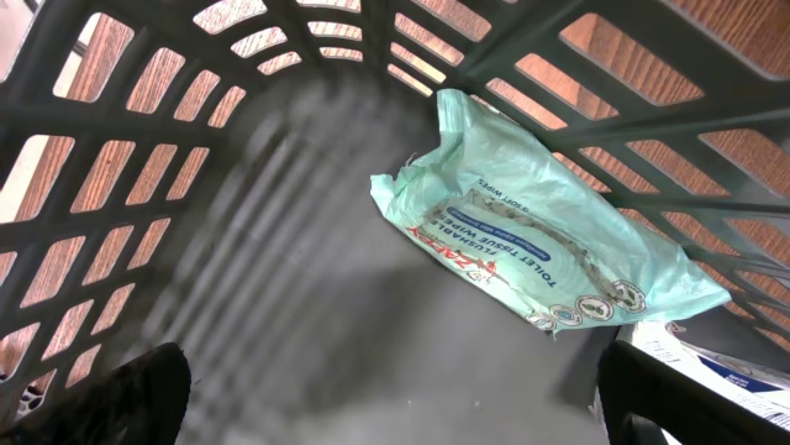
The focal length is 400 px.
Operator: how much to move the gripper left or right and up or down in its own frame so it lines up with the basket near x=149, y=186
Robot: Left 8.7 cm, then up 2.2 cm.
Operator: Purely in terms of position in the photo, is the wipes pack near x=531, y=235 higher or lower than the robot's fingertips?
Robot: Higher.
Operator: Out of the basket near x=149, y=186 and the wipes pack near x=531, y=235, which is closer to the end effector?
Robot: The wipes pack.
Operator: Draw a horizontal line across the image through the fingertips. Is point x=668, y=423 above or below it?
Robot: Below.
